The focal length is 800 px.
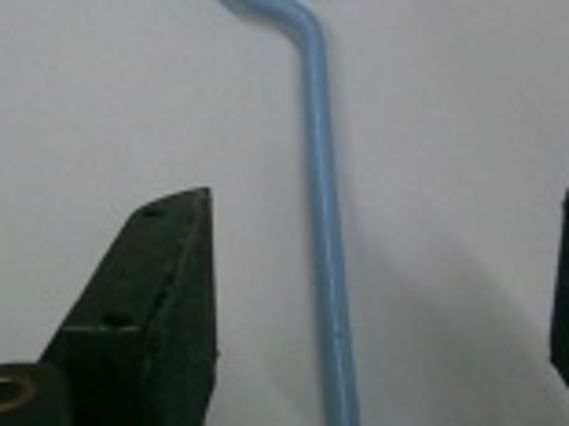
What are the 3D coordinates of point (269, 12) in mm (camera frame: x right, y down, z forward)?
(-3, -37, 146)

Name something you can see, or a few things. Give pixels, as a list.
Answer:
- hanger (321, 130)

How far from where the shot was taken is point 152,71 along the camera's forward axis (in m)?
0.143

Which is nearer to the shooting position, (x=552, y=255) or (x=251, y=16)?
(x=552, y=255)

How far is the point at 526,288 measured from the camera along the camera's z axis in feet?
0.406

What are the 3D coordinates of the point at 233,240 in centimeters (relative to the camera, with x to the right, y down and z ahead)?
(-0.8, 0.4, 13.0)

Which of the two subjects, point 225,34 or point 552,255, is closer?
point 552,255

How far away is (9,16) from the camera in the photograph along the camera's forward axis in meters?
0.150

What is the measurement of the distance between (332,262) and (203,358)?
0.130 ft

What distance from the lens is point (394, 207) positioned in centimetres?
13.0

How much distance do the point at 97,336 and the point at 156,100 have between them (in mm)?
78

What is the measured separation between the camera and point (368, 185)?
0.132 meters

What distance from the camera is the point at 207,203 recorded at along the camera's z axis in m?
0.096

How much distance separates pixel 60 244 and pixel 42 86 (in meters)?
0.031

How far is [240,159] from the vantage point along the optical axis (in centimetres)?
13.5

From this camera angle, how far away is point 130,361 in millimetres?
69
